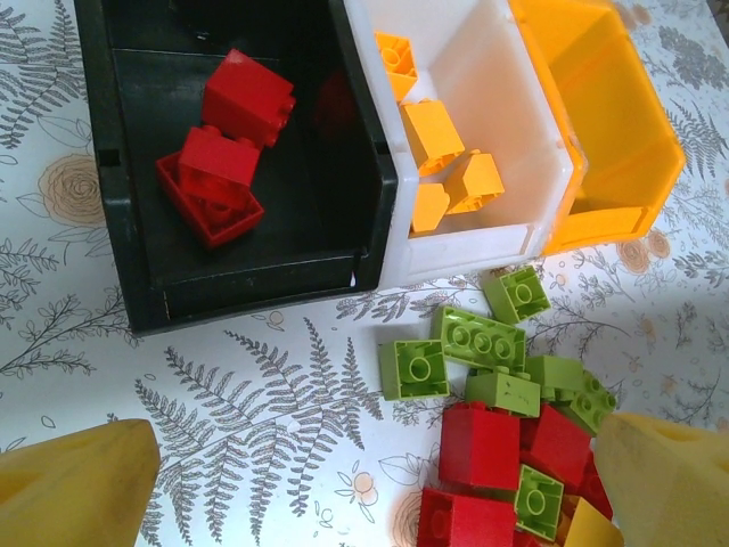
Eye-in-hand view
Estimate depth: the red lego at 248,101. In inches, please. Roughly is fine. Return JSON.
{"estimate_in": 9}
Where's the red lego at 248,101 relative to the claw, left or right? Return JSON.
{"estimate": "left"}
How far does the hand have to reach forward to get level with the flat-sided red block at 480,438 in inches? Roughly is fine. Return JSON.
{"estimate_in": 4}
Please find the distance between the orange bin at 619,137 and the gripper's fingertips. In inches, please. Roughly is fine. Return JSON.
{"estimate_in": 14}
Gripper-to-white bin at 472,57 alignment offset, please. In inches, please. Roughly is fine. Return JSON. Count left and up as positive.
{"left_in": -3, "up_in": 3}
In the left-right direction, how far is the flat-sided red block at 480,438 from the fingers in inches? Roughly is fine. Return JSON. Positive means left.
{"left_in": -2}
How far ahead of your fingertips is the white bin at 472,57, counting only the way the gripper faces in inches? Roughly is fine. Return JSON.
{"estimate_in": 11}
